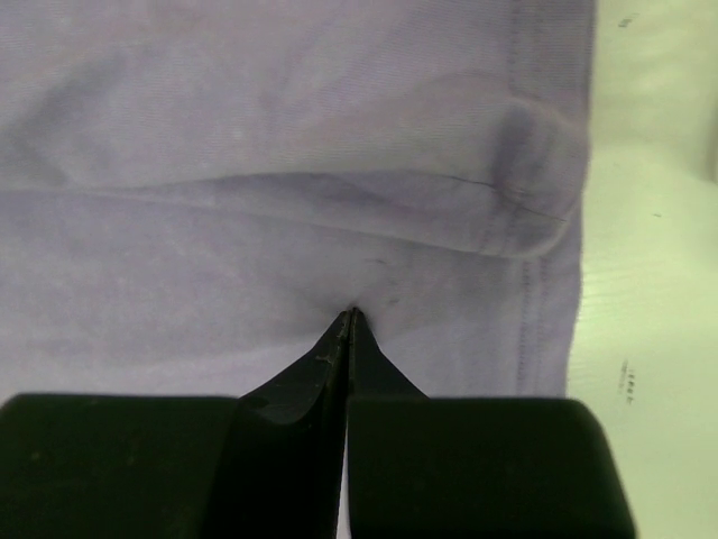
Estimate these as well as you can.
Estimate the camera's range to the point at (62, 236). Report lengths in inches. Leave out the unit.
5.1
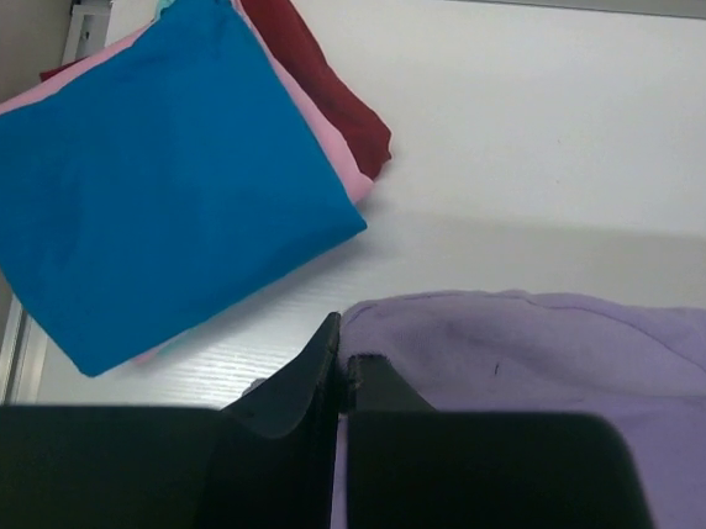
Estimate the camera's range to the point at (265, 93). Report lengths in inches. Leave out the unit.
12.5
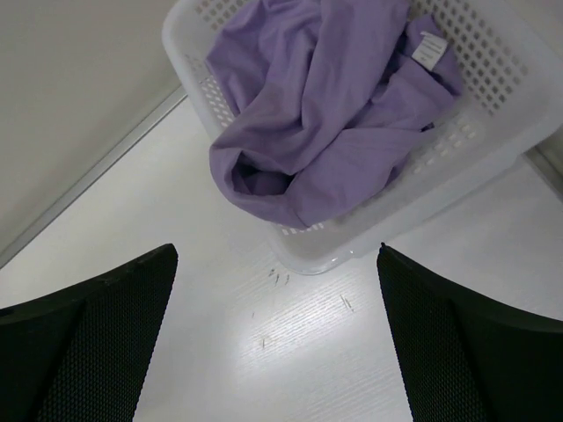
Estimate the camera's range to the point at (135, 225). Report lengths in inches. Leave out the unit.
20.6
